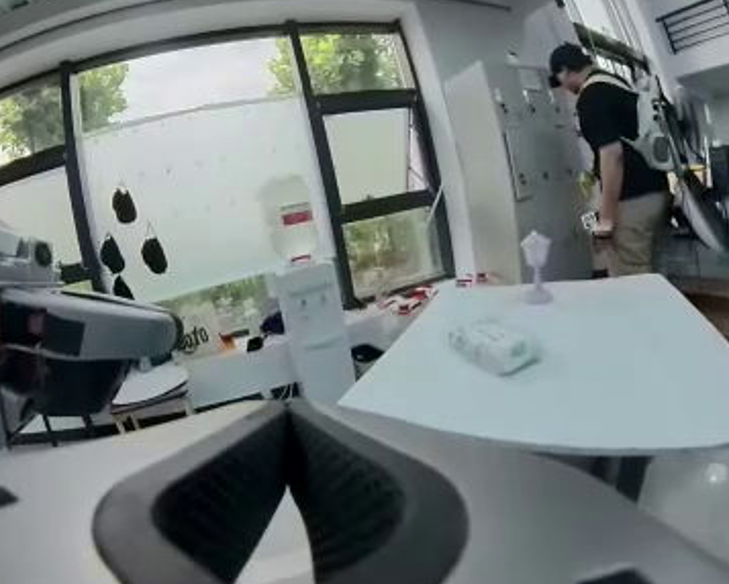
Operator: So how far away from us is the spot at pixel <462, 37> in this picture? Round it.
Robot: It's roughly 206 cm from the lens.
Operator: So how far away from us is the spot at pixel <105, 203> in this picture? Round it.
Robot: It's roughly 152 cm from the lens.
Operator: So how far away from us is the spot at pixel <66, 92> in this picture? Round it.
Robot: It's roughly 117 cm from the lens.
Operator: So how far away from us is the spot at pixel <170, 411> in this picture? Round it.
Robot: It's roughly 161 cm from the lens.
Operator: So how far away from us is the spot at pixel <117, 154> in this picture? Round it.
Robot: It's roughly 150 cm from the lens.
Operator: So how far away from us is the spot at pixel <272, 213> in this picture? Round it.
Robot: It's roughly 151 cm from the lens.
